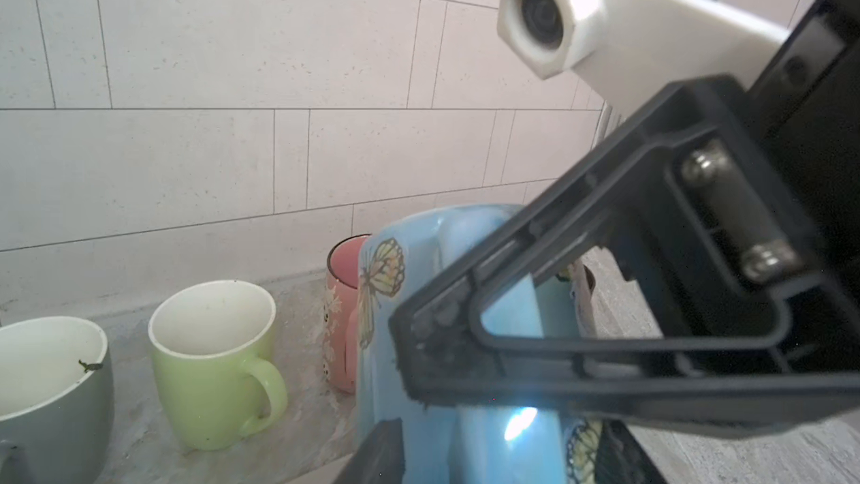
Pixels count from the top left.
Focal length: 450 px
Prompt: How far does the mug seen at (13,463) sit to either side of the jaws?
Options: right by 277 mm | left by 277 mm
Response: left by 277 mm

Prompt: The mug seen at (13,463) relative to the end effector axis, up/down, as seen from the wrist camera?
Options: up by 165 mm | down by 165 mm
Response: down by 165 mm

